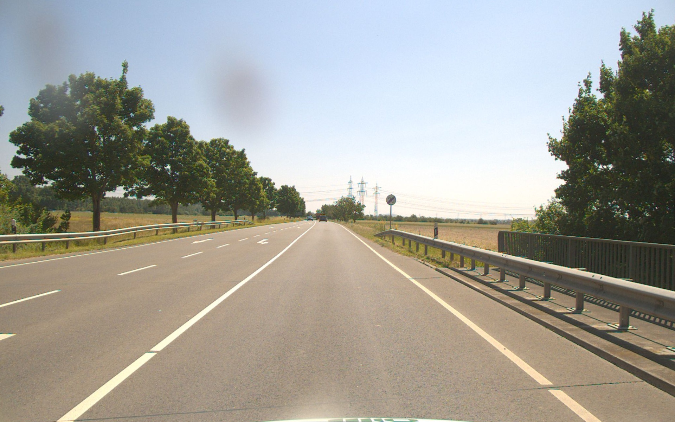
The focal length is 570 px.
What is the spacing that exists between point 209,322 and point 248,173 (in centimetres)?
7161

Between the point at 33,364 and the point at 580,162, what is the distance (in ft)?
64.8

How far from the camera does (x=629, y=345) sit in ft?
20.7

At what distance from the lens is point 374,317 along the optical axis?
8295mm

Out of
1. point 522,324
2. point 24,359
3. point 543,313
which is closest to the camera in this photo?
point 24,359

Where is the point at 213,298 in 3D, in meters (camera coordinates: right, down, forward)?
(-2.30, 1.54, 10.13)

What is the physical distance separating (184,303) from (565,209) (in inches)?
695

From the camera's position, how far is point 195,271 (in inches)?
590

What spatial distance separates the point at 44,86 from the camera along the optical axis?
97.5ft

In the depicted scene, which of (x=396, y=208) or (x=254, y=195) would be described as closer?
(x=396, y=208)

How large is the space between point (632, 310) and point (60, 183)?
29.6 m

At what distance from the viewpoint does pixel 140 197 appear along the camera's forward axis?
148 ft

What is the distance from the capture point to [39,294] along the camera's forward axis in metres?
10.5

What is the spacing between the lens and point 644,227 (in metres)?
17.7

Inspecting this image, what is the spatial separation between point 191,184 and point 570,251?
4026 centimetres

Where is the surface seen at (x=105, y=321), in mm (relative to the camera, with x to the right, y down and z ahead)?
(-3230, 1475, 7718)

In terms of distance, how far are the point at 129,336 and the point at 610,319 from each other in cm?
640

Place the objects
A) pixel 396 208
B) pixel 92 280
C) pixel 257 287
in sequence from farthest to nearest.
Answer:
pixel 396 208
pixel 92 280
pixel 257 287

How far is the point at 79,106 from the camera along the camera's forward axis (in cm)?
2925

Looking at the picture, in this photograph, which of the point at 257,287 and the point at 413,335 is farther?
the point at 257,287

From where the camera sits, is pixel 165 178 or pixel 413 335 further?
pixel 165 178

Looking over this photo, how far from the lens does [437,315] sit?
8.39 metres

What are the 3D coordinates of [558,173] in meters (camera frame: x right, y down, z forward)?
(8.15, -1.24, 21.50)
